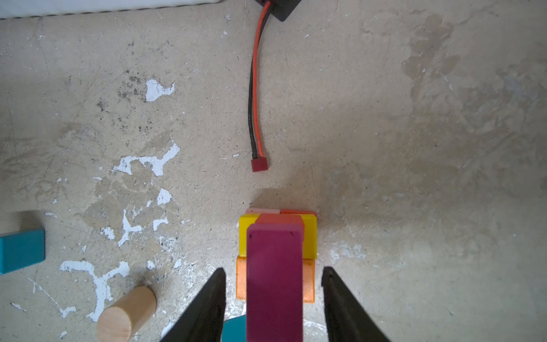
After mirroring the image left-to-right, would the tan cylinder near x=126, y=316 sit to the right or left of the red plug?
right

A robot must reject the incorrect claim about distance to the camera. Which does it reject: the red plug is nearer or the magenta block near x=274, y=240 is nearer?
the red plug is nearer

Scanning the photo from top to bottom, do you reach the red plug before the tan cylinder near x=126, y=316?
yes

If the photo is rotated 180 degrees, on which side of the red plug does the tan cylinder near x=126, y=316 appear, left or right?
right

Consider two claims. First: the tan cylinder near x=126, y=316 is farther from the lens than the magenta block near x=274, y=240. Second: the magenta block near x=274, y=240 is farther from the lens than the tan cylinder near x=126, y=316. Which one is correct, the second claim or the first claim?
the first claim

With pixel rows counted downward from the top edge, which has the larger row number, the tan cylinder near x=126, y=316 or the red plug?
the tan cylinder

